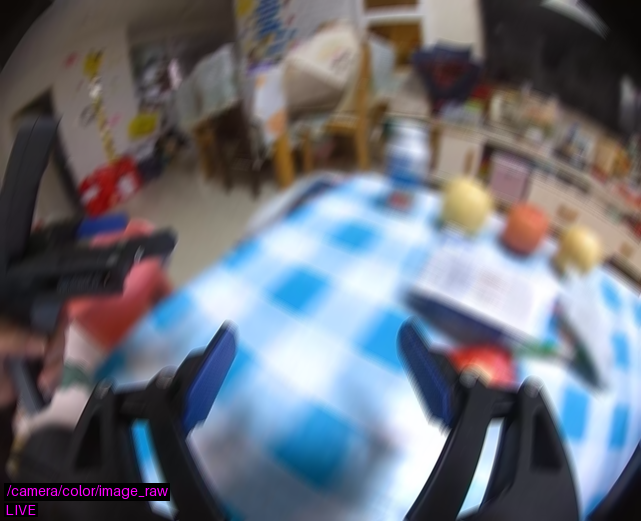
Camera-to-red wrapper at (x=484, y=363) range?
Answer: In this image, the depth of the red wrapper at (x=484, y=363) is roughly 14.8 centimeters.
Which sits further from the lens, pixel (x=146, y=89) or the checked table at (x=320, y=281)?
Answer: In terms of distance to the camera, between the checked table at (x=320, y=281) and pixel (x=146, y=89) the larger belongs to pixel (x=146, y=89).
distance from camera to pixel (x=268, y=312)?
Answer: Pixel (x=268, y=312) has a depth from the camera of 23.7 centimeters.
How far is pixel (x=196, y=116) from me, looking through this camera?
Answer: Pixel (x=196, y=116) sits 133.4 centimeters from the camera.
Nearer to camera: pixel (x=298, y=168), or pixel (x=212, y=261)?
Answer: Between pixel (x=212, y=261) and pixel (x=298, y=168), the nearer to the camera turns out to be pixel (x=212, y=261).
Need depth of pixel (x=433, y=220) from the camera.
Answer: By my estimate, pixel (x=433, y=220) is 33.5 centimeters from the camera.
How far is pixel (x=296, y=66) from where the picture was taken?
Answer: In camera coordinates, pixel (x=296, y=66) has a depth of 95.4 centimeters.
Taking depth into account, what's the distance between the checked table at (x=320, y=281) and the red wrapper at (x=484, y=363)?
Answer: As the crow flies, the checked table at (x=320, y=281) to the red wrapper at (x=484, y=363) is 18.2 centimeters.
